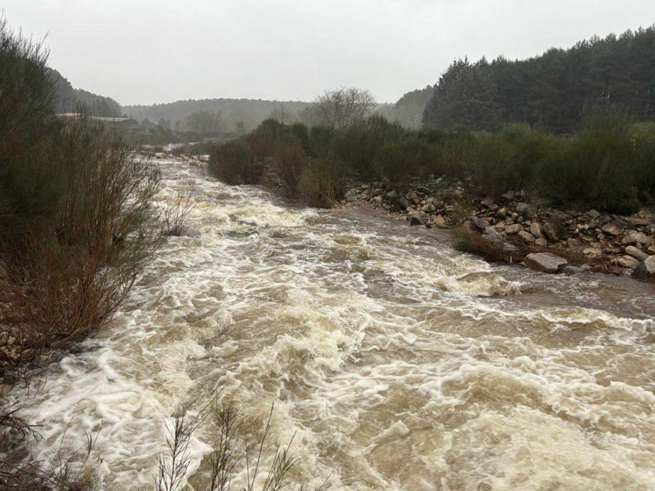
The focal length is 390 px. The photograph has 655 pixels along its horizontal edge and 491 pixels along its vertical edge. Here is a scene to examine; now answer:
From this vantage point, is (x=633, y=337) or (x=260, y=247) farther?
(x=260, y=247)

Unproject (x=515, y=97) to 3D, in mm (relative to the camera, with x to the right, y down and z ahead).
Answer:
(16763, -13167, 34254)

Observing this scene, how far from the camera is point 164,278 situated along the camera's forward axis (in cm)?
565

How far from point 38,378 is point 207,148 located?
81.7 feet

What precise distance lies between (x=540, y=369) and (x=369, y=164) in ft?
35.0

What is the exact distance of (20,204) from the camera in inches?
162

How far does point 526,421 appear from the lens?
2.83 meters

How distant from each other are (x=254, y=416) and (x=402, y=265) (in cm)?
421

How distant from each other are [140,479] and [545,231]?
7626 mm

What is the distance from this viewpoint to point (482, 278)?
5.77 metres

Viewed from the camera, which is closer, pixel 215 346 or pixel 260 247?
pixel 215 346

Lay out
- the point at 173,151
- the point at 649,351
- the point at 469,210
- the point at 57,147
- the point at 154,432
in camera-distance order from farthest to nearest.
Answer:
the point at 173,151 → the point at 469,210 → the point at 57,147 → the point at 649,351 → the point at 154,432

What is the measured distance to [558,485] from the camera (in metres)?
2.30

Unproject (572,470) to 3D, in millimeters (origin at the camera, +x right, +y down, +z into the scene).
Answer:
(1542, 1417, 2412)

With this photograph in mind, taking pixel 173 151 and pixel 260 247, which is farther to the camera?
pixel 173 151

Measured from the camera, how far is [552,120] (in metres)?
31.5

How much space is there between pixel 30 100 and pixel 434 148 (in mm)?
10256

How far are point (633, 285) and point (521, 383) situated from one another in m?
3.49

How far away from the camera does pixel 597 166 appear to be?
760cm

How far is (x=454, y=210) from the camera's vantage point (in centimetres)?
914

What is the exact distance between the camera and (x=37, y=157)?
13.8 ft

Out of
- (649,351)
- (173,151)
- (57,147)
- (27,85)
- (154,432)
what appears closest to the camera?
(154,432)

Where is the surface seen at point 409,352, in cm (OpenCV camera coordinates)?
(83, 108, 389)
